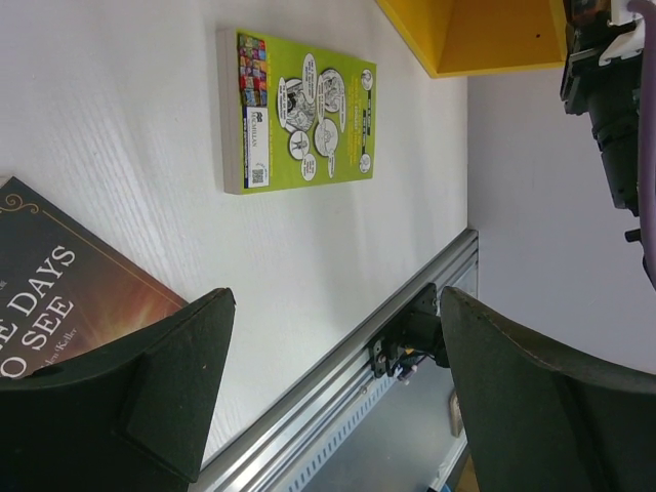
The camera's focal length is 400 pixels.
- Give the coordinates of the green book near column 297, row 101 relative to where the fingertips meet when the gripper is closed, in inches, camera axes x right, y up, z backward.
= [-1.3, 6.0, -8.7]
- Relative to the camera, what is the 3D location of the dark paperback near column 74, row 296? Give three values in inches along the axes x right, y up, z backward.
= [-6.8, -1.3, -10.3]
